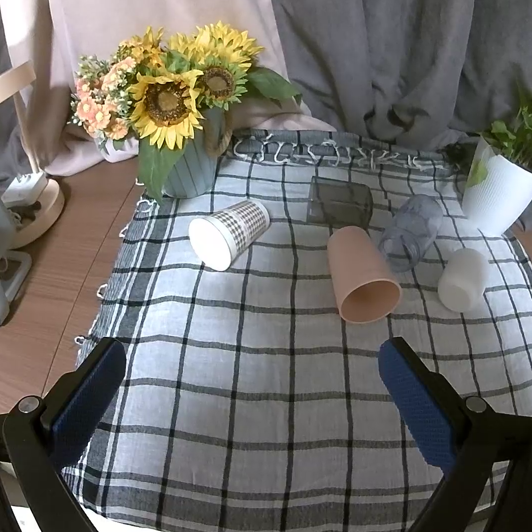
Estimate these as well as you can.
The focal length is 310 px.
To set a cup at the far right of the pair in the image, next to which object should it go, the sunflower vase located at x=188, y=172 or the pink cup located at x=361, y=278? -> the pink cup
If this image were split down the middle into two tiles, which tile would lack the pink cup located at x=361, y=278, left or right? -> left
